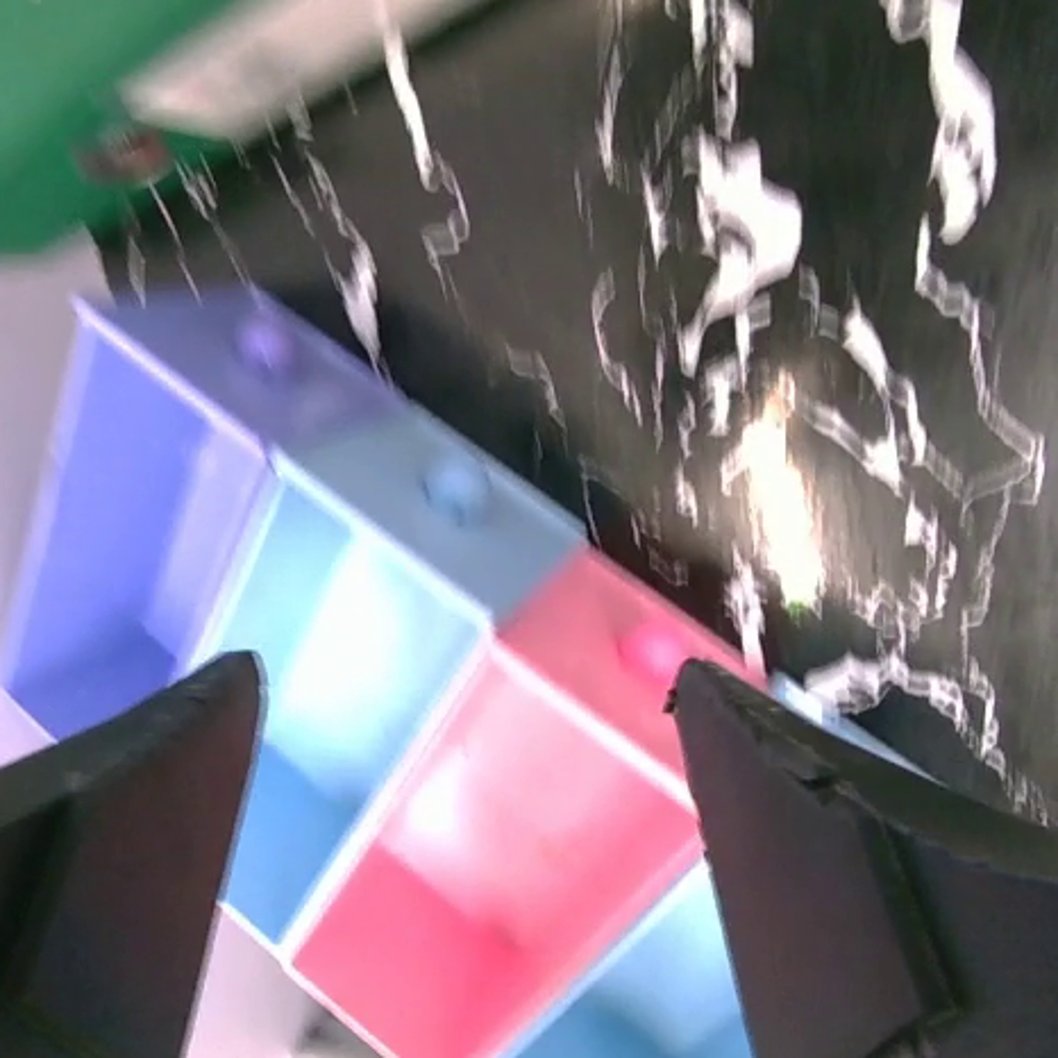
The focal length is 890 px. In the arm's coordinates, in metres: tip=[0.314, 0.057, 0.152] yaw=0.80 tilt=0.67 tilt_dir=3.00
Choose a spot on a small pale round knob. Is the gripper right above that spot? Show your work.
Small pale round knob: at (459, 486)
Where the gripper would land: (670, 480)
Error right in the image ~ -0.052 m
Error up in the image ~ 0.001 m
Image right, in the arm's axes = (cos(yaw), sin(yaw)) = (cos(0.80), sin(0.80)) = (0.697, 0.717)
Image up, in the arm's axes = (-sin(yaw), cos(yaw)) = (-0.717, 0.697)
Move = error right * image right + error up * image up = -0.052 * (0.697, 0.717) + 0.001 * (-0.717, 0.697) = (-0.037, -0.037) m
Goal = tip + move = (0.314, 0.057) + (-0.037, -0.037) = (0.277, 0.020) m
Distance to move = sqrt((-0.037)**2 + (-0.037)**2) = 0.052 m
Lined up (within 0.02 m)? 0.052 >= 0.02, so no
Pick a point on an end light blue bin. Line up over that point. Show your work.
End light blue bin: at (655, 1020)
Where the gripper would land: (670, 480)
Error right in the image ~ 0.012 m
Error up in the image ~ -0.214 m
Image right, in the arm's axes = (cos(yaw), sin(yaw)) = (cos(0.80), sin(0.80)) = (0.697, 0.717)
Image up, in the arm's axes = (-sin(yaw), cos(yaw)) = (-0.717, 0.697)
Move = error right * image right + error up * image up = 0.012 * (0.697, 0.717) + (-0.214) * (-0.717, 0.697) = (0.162, -0.141) m
Goal = tip + move = (0.314, 0.057) + (0.162, -0.141) = (0.476, -0.084) m
Distance to move = sqrt(0.162**2 + (-0.141)**2) = 0.215 m
Lined up already (within 0.02 m)? 0.215 >= 0.02, so no
